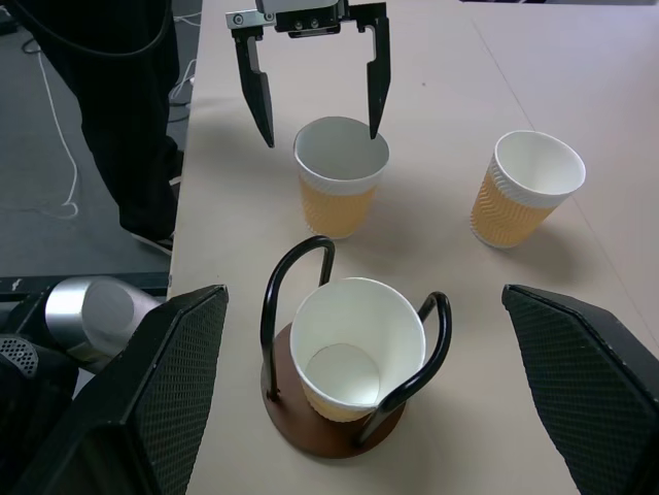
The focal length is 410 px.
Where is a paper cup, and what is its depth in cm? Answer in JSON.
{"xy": [536, 170], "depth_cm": 35.0}
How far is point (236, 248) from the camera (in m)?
0.355
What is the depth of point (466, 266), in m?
0.364
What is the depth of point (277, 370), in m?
0.294
